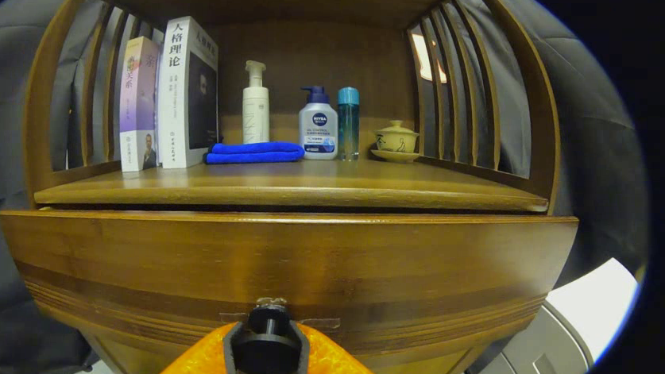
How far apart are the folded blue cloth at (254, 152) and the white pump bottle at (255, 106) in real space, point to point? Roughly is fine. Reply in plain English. Approximately 10 cm.
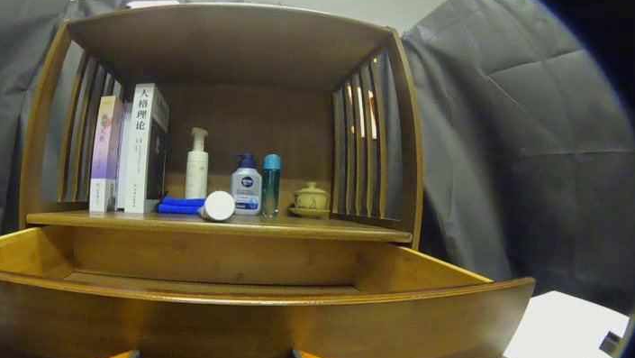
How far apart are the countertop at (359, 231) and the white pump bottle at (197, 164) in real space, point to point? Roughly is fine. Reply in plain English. Approximately 35 cm.
